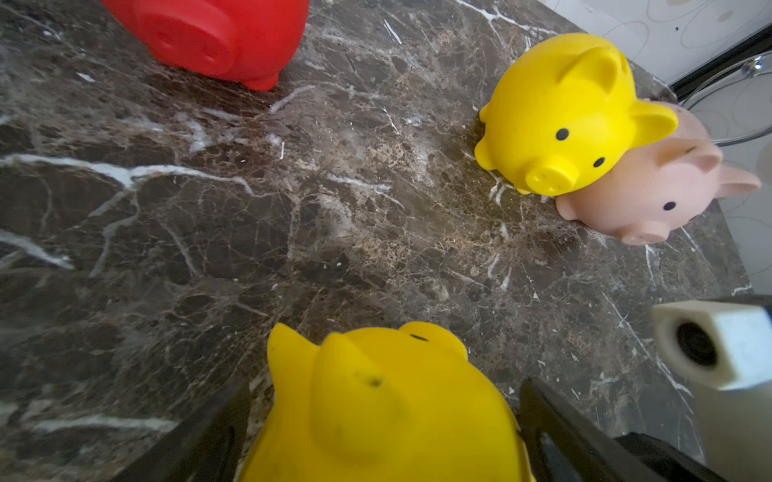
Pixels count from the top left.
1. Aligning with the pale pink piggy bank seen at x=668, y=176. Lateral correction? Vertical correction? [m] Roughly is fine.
0.22 to the right, 0.04 up
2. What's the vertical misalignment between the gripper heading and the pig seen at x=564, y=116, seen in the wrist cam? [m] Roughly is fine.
0.08 up
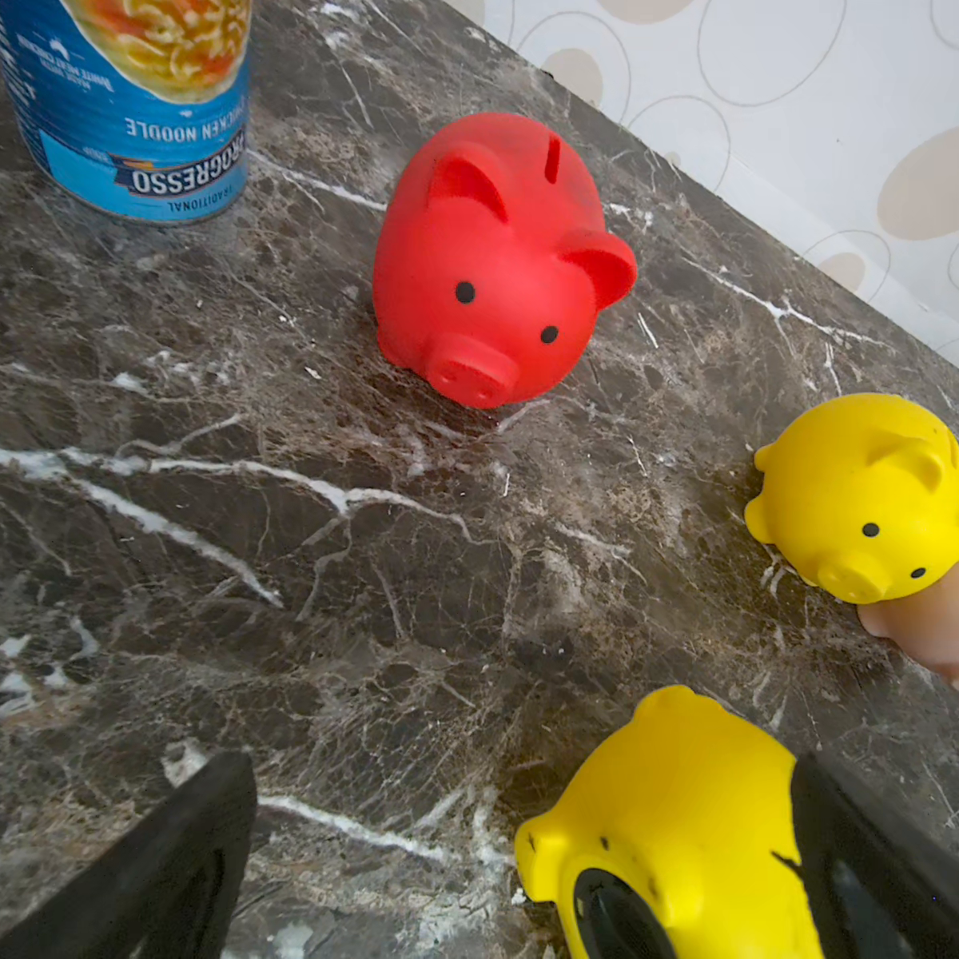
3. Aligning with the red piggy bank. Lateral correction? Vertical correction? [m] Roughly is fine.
0.01 to the left, 0.06 up
